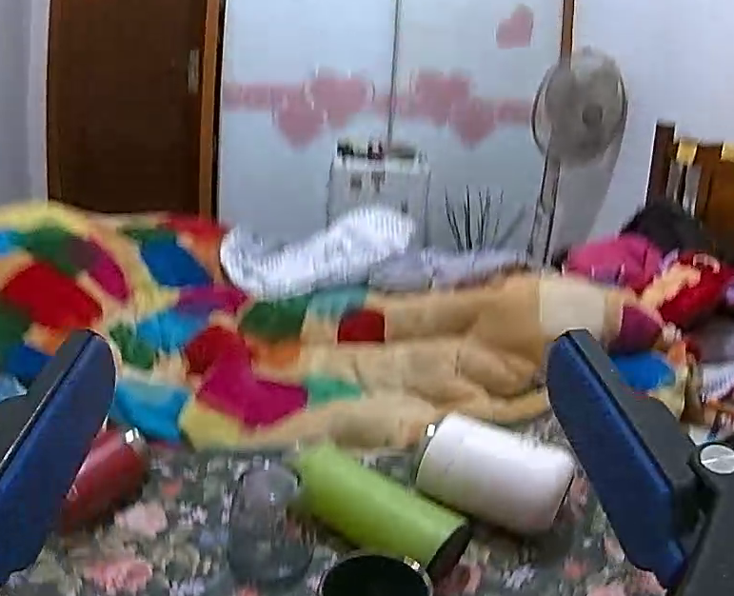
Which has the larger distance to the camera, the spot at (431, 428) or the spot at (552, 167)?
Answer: Looks like the spot at (552, 167).
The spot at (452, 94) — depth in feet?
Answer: Close to 7.6 feet.
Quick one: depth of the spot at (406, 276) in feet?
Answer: 3.6 feet from the camera.
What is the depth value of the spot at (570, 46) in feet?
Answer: I'd say 7.5 feet.
